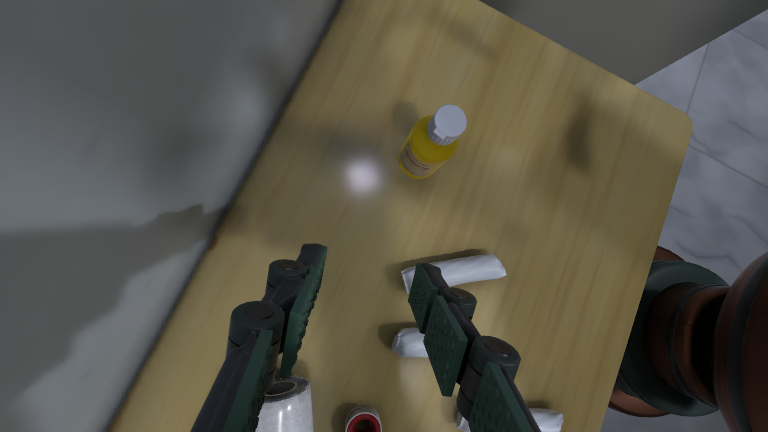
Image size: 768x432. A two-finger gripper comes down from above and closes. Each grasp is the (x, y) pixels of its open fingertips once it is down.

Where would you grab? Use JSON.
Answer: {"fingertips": [[409, 116], [460, 160]]}

